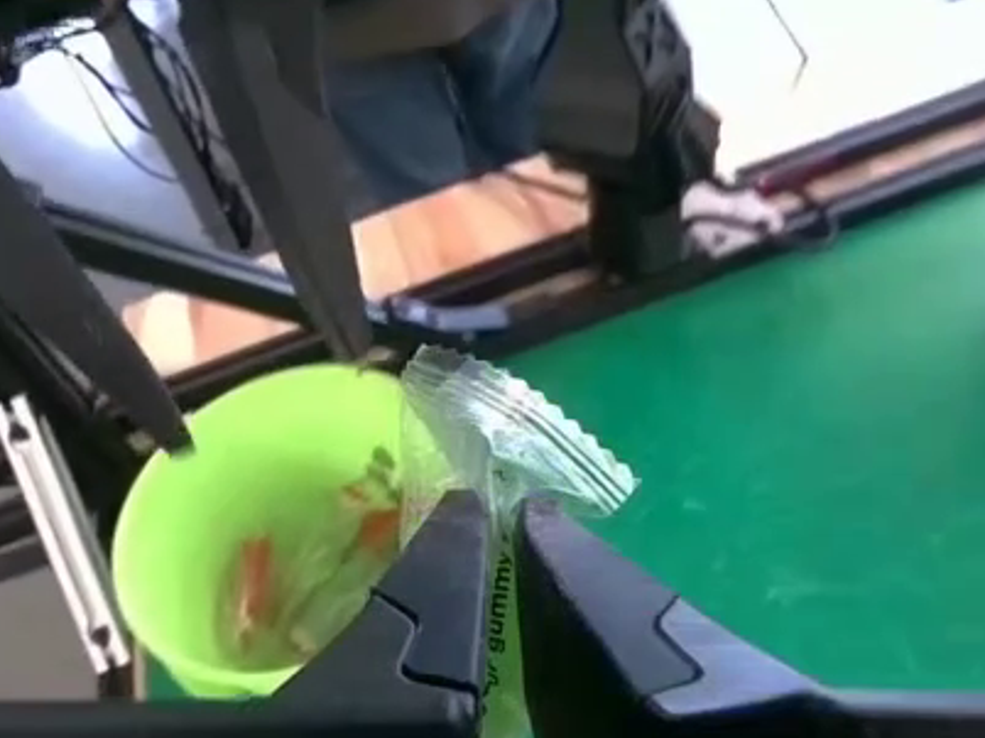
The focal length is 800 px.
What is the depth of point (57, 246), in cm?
10.9
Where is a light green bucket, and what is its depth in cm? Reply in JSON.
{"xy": [290, 432], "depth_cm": 37.8}
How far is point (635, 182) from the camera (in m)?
0.445
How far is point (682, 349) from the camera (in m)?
0.477
